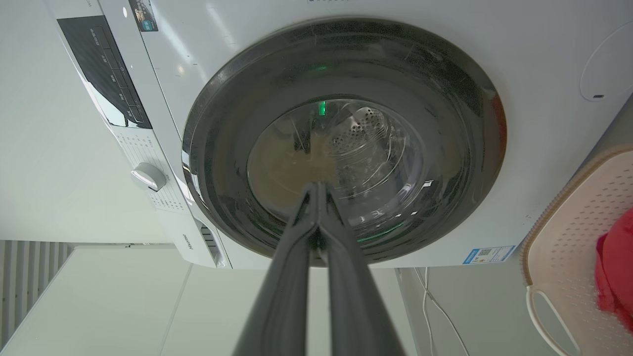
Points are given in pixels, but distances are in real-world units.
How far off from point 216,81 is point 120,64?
0.527ft

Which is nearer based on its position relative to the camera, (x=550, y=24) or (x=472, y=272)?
(x=550, y=24)

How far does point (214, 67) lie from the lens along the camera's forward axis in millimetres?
336

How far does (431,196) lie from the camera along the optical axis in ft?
1.485

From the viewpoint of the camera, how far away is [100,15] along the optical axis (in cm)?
31.4

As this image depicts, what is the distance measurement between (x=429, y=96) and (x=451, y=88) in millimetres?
26

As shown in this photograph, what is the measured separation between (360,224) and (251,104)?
1.168 feet

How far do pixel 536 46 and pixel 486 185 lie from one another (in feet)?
0.711

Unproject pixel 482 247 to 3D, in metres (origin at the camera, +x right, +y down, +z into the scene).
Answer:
(0.429, 0.184, 0.605)

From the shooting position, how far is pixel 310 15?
285mm

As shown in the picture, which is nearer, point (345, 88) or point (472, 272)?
point (345, 88)

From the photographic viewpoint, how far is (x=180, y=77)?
13.80 inches

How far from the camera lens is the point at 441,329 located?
40.76 inches

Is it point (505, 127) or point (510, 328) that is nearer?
point (505, 127)

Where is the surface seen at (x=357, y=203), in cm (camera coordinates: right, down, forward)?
(9.8, 6.3, 54.4)

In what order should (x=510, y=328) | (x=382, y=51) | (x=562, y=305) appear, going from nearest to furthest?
(x=382, y=51) → (x=562, y=305) → (x=510, y=328)

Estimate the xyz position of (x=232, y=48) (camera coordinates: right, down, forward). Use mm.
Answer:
(-102, -161, 307)

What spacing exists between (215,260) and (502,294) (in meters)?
0.808

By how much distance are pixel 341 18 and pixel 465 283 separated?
96.7 cm

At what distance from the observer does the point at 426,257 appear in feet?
1.993

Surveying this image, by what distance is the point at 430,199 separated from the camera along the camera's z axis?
0.457 m

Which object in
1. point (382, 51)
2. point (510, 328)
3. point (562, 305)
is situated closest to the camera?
point (382, 51)

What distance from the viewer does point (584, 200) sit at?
0.359m
